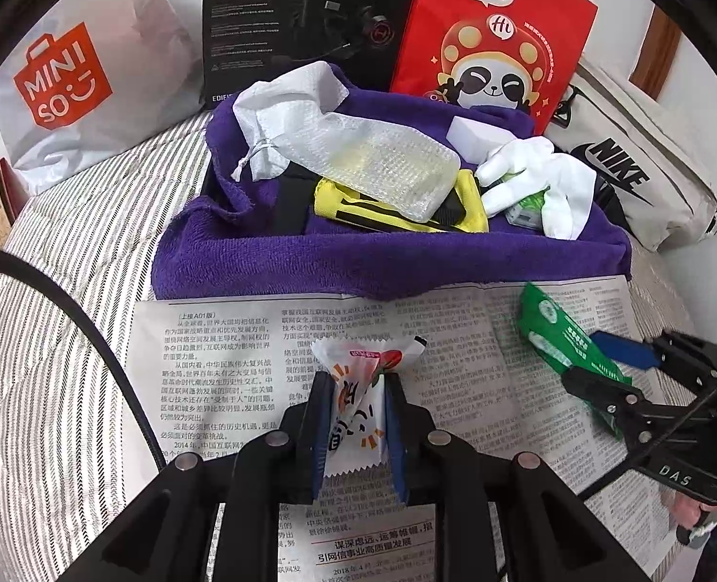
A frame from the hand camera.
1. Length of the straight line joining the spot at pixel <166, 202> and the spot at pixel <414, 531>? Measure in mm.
245 mm
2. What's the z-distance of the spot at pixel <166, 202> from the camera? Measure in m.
It's roughly 0.175 m from the lens.
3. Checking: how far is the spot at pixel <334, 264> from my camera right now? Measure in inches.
Roughly 5.1 in.
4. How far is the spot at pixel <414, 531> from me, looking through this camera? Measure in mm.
It's roughly 91 mm from the lens.
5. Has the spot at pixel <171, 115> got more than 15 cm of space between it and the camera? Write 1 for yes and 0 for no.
1
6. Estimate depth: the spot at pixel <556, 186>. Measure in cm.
The spot at pixel <556, 186> sits about 18.5 cm away.
